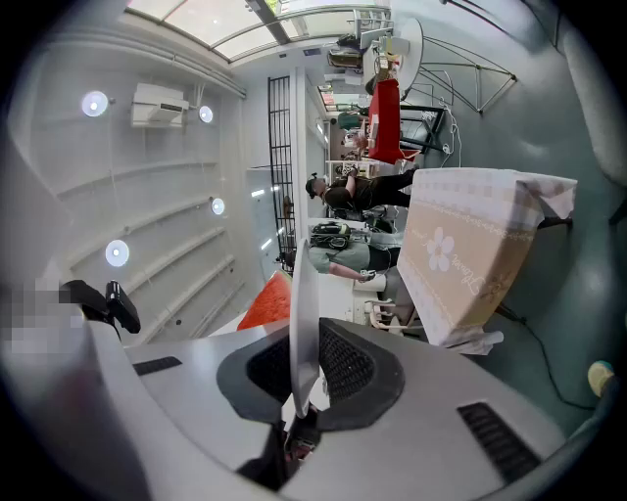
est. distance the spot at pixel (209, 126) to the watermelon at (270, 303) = 6.75 meters.
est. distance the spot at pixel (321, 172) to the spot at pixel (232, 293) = 6.43 meters.
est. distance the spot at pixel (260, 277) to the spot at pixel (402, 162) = 7.04 meters.
